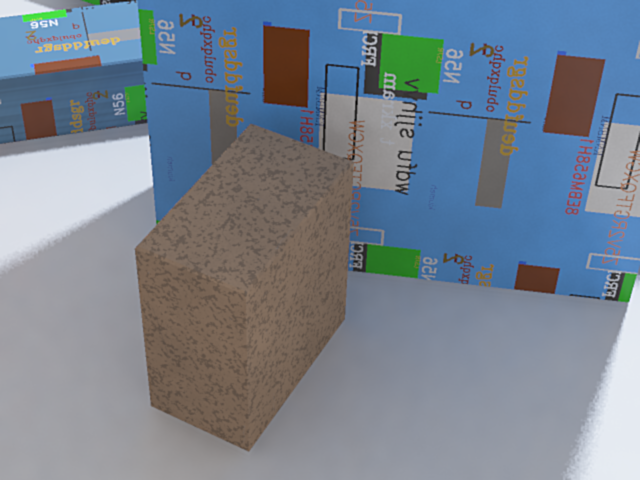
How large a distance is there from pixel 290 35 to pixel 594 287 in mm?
159

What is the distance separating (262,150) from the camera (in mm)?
451

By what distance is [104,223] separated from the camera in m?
0.540

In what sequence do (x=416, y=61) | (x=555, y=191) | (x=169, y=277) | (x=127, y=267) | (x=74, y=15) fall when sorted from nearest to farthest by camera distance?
(x=169, y=277)
(x=416, y=61)
(x=555, y=191)
(x=127, y=267)
(x=74, y=15)

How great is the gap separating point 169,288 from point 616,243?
0.175 m

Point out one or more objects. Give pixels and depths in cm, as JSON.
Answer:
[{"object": "box", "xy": [245, 283], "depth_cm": 40.6}]

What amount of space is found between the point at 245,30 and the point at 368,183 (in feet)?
0.255

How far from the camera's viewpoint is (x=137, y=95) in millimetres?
573

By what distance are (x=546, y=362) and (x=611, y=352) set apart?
26mm

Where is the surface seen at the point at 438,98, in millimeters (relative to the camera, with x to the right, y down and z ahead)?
(41, -49, 458)

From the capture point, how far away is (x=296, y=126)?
0.475m

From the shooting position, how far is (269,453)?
18.09 inches

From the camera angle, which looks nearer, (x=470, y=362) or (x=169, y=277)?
(x=169, y=277)

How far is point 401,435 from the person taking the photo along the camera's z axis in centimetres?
46.7

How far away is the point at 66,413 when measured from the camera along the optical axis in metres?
0.470

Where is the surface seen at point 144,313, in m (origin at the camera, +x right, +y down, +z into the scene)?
(-0.058, 0.024, 0.437)

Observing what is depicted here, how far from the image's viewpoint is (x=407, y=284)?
519 mm

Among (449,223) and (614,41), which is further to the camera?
(449,223)
